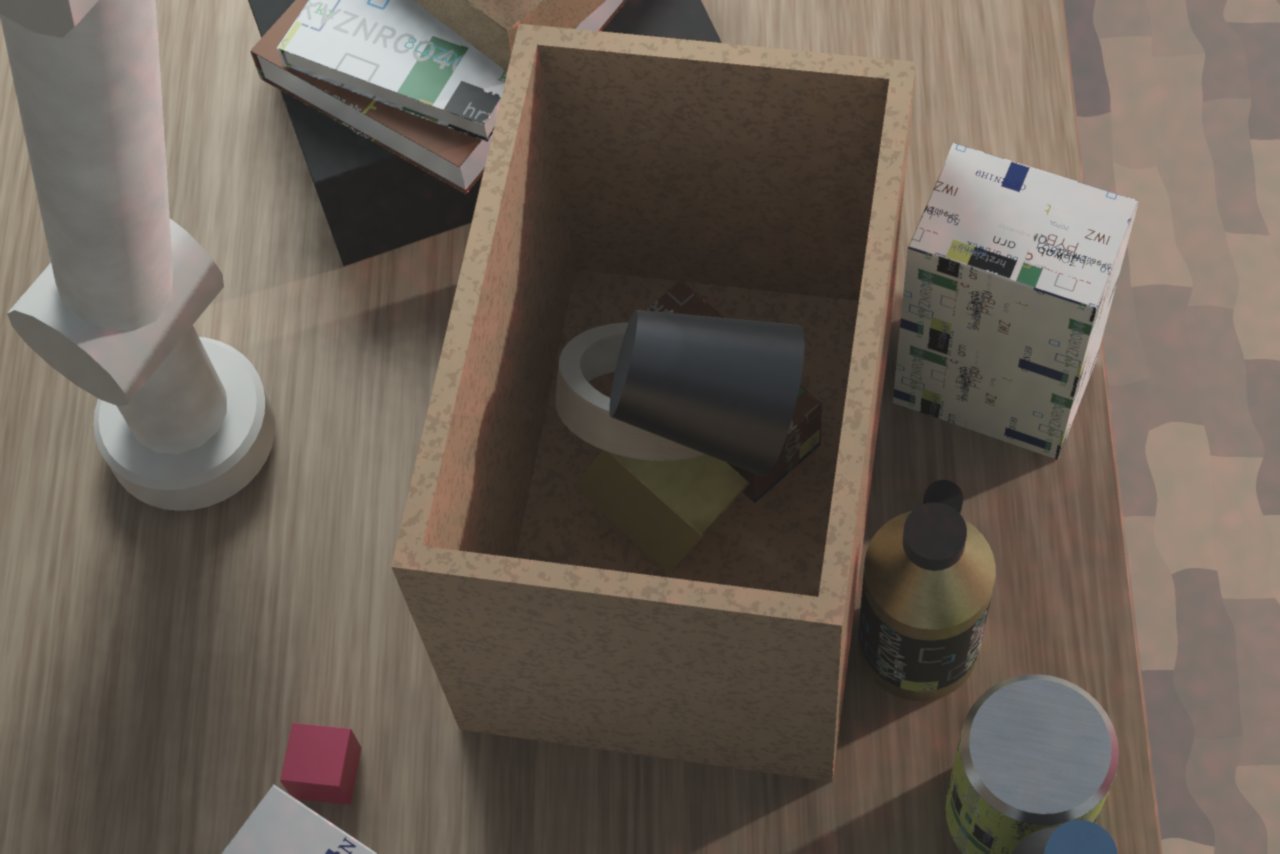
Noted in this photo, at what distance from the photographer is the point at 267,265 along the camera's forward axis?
4.184ft

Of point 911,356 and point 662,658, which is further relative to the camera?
point 911,356

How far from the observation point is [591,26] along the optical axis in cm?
121.6

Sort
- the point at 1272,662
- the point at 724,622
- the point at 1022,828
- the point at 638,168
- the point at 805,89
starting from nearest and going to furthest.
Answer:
the point at 724,622 → the point at 1022,828 → the point at 805,89 → the point at 638,168 → the point at 1272,662

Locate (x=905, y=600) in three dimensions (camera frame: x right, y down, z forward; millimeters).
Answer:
(129, 84, 1031)

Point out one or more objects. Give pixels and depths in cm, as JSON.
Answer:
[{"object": "can", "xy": [1028, 763], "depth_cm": 99.4}, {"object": "cube", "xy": [321, 763], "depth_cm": 109.8}]

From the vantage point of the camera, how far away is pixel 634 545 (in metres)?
1.174

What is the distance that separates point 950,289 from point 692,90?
16.5 centimetres

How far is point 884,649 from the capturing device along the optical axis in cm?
108.2

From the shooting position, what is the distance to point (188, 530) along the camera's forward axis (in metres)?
1.198

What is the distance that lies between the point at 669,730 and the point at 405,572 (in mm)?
201

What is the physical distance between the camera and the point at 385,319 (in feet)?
4.112

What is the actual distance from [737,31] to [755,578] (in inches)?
14.69

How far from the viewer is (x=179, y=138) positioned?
4.337 feet

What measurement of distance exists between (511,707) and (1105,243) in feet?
1.244

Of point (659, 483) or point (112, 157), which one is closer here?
point (112, 157)

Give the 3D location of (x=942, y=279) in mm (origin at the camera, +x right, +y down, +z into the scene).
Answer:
(152, -74, 1071)

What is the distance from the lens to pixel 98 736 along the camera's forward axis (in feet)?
3.758
